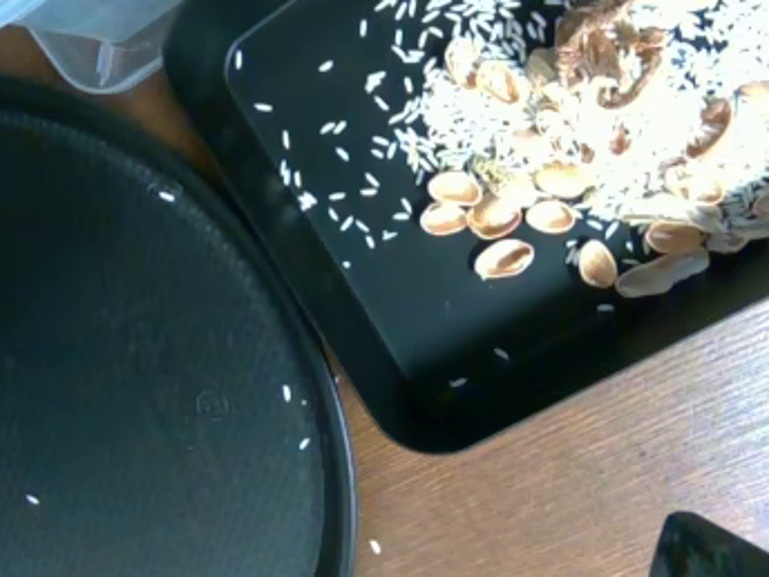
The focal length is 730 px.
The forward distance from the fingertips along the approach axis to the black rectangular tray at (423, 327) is 19 cm.
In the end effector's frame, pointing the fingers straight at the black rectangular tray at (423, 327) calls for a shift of 5 cm to the right and 7 cm down.
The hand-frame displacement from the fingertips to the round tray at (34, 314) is 12 cm to the left, 8 cm down and 22 cm forward.
